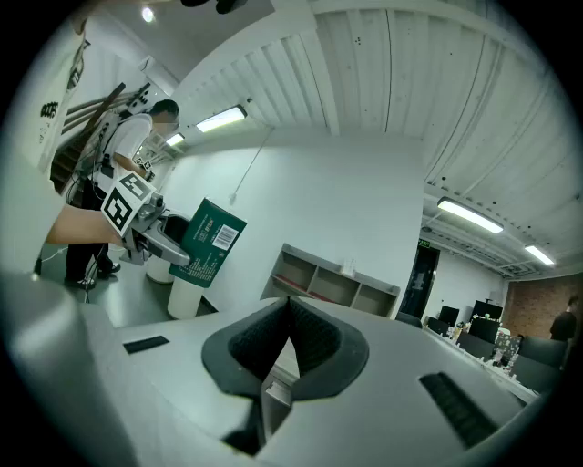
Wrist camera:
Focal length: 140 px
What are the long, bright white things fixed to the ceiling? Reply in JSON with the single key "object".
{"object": "ceiling lights"}
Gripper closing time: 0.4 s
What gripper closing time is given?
The gripper closing time is 0.4 s.
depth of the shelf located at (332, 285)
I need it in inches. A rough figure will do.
39 inches
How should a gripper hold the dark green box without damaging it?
Grip it firmly but gently on opposite sides so that the box doesn't get crushed or slip.
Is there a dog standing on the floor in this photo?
No, there is no dog in view.
